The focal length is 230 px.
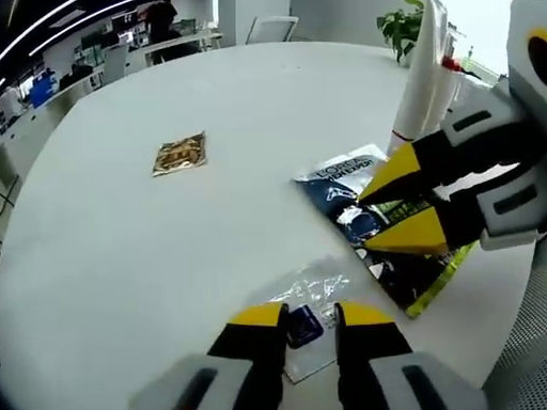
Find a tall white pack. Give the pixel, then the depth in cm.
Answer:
(423, 75), 14.6 cm

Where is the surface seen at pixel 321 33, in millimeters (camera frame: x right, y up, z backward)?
(594, 2431, -2467)

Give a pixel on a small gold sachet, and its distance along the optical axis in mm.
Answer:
(180,153), 246 mm

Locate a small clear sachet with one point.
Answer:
(306, 294)

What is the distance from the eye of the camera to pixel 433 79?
0.147m

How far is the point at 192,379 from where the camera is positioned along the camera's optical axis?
46mm

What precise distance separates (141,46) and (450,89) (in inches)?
171.70

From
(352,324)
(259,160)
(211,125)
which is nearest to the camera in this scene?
(352,324)

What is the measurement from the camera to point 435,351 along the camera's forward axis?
9.5 centimetres

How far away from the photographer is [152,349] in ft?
0.356

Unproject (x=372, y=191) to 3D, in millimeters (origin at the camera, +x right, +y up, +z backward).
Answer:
(60, 8, -128)

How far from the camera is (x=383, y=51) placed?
3.137 feet

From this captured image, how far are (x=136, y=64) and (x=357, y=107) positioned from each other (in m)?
2.155

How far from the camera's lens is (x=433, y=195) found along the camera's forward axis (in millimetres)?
185

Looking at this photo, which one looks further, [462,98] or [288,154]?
[288,154]

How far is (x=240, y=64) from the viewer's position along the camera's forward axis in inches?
21.53

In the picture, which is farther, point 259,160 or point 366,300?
point 259,160

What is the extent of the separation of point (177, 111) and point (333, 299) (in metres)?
0.359

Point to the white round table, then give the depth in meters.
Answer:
[113,256], 0.155 meters

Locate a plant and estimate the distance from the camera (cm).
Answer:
(402, 27), 57.2 cm

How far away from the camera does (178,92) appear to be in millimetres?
407

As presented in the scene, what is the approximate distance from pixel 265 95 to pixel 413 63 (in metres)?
0.261
